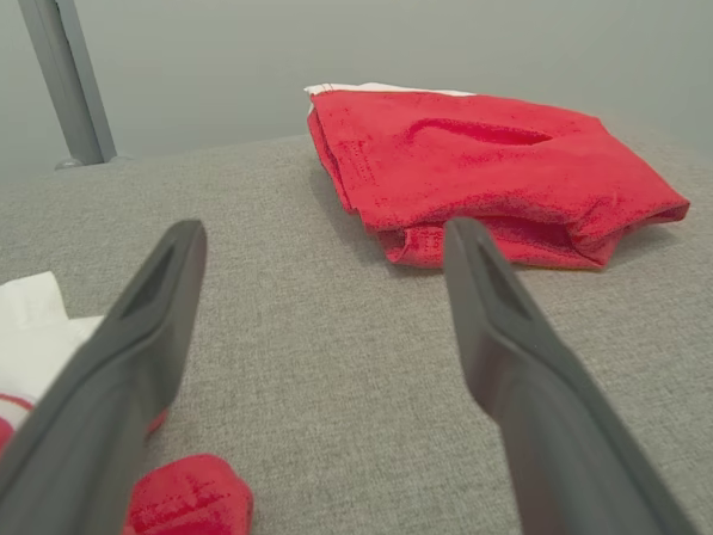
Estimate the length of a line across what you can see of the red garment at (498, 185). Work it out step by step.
Real span: about 17.5 cm
Endpoints: (325, 168), (688, 204)
Span in the image = sqrt((688 - 325)^2 + (204 - 168)^2) = 365 px
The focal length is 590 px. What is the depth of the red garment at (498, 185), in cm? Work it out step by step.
Depth = focal length * real span / span in the image = 590 * 17.5 / 365 = 28.3 cm
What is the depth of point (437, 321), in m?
0.248
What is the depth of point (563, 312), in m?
0.249
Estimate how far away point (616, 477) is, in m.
0.061
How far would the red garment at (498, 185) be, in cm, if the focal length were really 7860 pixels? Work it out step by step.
Depth = focal length * real span / span in the image = 7860 * 17.5 / 365 = 376.8 cm
